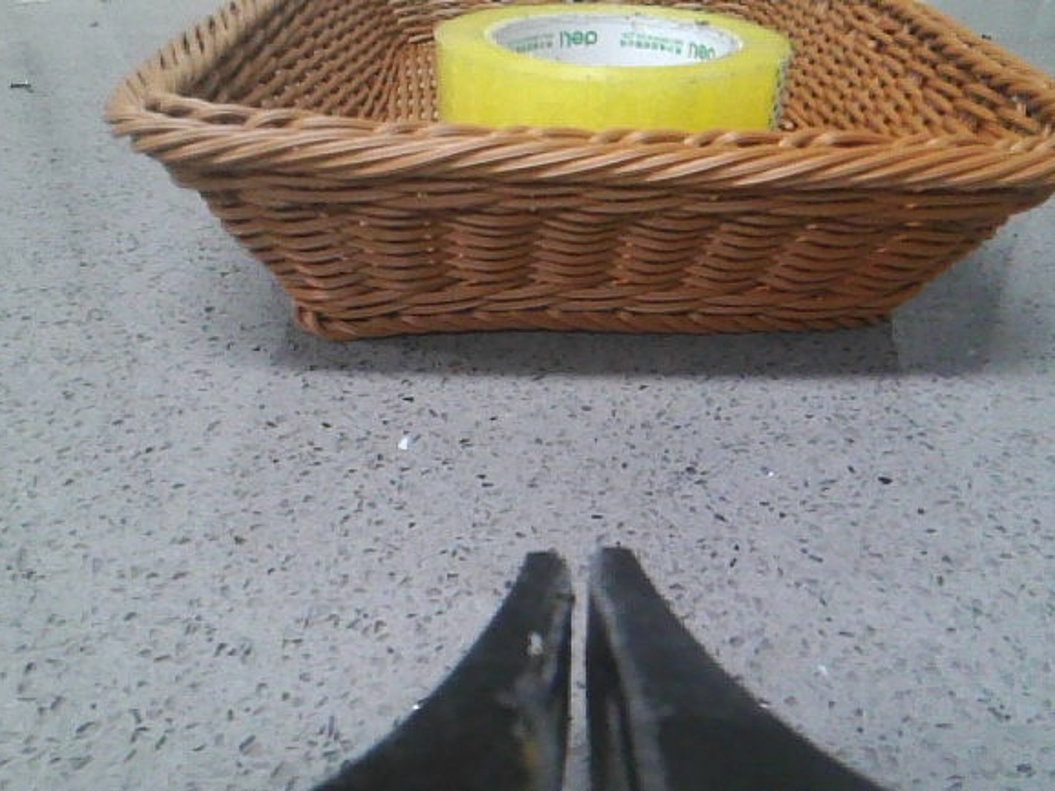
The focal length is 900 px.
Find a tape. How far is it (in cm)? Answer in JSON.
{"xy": [553, 64], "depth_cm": 24.8}
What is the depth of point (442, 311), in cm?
24.5
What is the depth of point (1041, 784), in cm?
14.9
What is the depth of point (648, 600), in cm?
9.6
